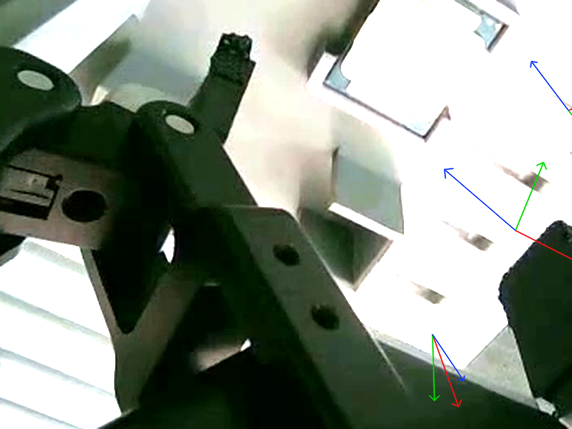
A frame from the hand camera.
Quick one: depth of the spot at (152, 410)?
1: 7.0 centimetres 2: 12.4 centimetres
1
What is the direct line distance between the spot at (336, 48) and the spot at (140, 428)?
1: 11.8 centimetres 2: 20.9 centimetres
2
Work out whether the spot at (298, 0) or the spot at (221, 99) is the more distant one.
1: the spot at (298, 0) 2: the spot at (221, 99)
1
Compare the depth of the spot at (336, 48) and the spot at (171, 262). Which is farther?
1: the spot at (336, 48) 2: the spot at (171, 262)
1
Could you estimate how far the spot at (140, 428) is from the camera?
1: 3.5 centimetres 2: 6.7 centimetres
2
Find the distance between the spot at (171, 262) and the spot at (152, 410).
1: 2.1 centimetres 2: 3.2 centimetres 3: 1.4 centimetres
2
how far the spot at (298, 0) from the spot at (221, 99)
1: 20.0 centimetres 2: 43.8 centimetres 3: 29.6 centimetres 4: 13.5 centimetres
4
